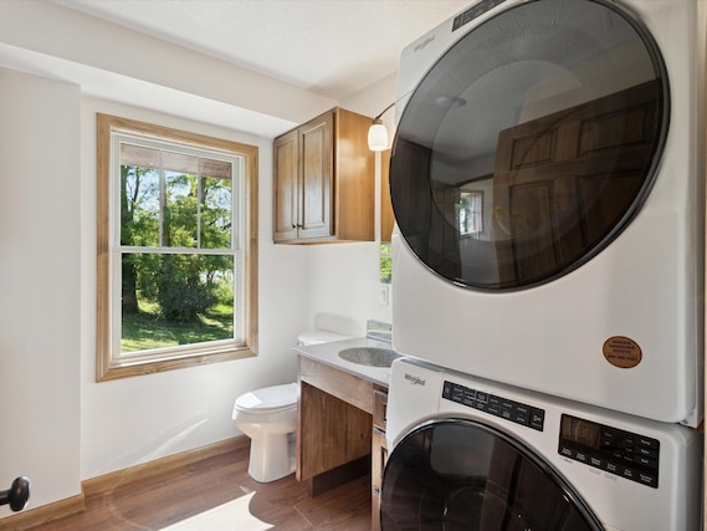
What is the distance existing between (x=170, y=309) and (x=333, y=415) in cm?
132

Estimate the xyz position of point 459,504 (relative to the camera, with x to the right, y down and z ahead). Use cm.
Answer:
(23, 52, 84)

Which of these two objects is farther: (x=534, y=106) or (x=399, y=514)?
(x=399, y=514)

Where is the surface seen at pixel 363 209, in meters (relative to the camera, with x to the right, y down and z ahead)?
(0.06, -0.36, 2.45)

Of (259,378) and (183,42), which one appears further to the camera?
(259,378)

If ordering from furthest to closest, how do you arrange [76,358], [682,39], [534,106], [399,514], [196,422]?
[196,422]
[76,358]
[399,514]
[534,106]
[682,39]

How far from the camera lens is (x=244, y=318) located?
2857 mm

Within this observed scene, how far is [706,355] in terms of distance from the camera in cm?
48

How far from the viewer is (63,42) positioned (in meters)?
1.78

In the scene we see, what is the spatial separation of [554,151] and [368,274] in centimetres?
191

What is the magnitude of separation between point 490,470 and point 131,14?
237cm

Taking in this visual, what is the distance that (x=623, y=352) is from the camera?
0.61 metres

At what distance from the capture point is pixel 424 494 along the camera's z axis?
91 centimetres

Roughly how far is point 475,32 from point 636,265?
597mm

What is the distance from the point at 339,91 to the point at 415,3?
100 centimetres

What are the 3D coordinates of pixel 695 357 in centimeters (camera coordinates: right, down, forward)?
(50, 13, 56)

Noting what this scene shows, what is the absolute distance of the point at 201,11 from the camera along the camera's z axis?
1816mm

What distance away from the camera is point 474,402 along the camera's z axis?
2.71 ft

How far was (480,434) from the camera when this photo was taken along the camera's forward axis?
31.4 inches

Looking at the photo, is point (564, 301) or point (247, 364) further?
point (247, 364)

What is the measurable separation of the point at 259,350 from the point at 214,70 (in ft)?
6.14

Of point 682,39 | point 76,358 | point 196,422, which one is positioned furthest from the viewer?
point 196,422

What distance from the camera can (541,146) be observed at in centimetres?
71
